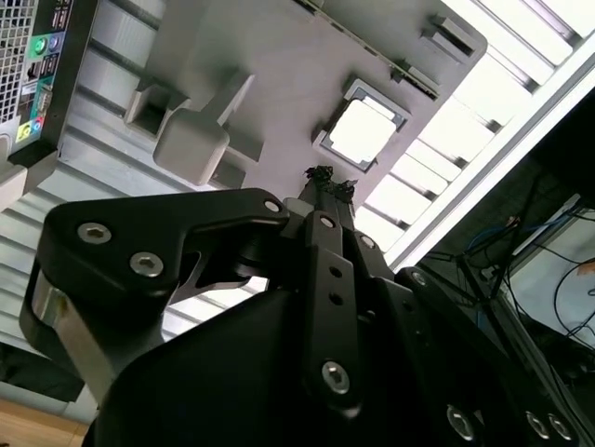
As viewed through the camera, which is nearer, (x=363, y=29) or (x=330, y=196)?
(x=330, y=196)

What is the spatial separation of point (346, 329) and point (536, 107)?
0.322 m

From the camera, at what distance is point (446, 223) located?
36.8 centimetres

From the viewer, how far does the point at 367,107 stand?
0.944 ft

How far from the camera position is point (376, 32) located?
0.272 meters

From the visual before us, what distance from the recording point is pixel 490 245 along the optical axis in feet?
4.186

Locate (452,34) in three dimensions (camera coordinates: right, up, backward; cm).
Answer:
(10.8, 12.9, -25.2)

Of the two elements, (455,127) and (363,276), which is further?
(455,127)

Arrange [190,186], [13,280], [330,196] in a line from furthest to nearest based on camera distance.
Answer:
1. [13,280]
2. [190,186]
3. [330,196]

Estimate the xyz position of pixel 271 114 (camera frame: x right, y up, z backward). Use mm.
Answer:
(-21, 89, -307)

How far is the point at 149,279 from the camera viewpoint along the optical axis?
0.071m

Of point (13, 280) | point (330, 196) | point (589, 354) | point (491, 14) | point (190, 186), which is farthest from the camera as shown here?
point (589, 354)

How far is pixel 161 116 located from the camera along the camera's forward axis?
11.61 inches

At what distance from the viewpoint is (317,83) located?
0.293m

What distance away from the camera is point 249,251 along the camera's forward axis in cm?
11.0

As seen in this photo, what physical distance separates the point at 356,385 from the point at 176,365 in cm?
3.1

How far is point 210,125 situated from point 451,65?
0.206 meters

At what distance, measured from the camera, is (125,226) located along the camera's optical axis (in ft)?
0.264

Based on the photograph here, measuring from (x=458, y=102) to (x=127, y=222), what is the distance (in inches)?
11.79

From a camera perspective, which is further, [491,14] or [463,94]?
[463,94]

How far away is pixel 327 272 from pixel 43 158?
306 millimetres

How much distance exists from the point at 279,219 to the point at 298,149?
0.220 meters

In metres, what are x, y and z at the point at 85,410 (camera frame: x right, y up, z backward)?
(-0.501, -0.448, -0.867)
